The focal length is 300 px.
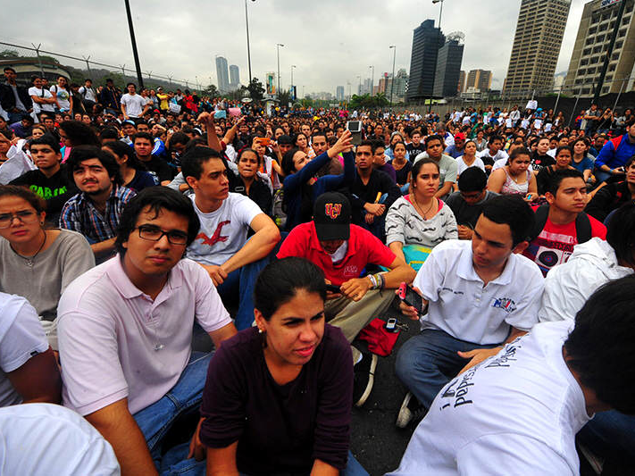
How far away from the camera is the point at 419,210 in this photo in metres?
3.57

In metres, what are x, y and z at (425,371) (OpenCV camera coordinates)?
(0.79, 0.97, 2.13)

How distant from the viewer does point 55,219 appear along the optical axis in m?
3.76

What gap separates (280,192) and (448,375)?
4.71 m

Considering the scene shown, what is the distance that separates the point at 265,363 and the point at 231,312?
183 cm

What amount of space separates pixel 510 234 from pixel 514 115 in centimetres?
2039

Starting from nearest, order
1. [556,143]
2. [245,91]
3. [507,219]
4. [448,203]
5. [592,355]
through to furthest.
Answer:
[592,355] < [507,219] < [448,203] < [556,143] < [245,91]

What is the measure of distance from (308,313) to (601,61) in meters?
90.1

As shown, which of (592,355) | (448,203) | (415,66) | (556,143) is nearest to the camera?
(592,355)

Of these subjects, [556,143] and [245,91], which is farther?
[245,91]

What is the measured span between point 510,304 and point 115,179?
384 cm

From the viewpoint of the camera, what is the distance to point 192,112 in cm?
1626

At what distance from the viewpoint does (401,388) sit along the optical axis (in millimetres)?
2560

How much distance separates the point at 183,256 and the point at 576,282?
2.59 metres

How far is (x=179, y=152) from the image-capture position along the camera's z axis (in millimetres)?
6619

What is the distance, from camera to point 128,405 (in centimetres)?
167

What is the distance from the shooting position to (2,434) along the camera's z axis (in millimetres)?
822

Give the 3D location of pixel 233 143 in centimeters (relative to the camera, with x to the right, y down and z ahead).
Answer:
(-260, -296, 945)

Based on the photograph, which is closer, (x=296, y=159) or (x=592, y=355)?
(x=592, y=355)

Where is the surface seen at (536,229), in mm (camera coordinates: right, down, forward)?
(2175, -82, 2857)

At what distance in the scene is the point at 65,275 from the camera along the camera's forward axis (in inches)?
84.9

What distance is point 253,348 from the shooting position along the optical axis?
1.43m

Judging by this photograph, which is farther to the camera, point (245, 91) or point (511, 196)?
point (245, 91)
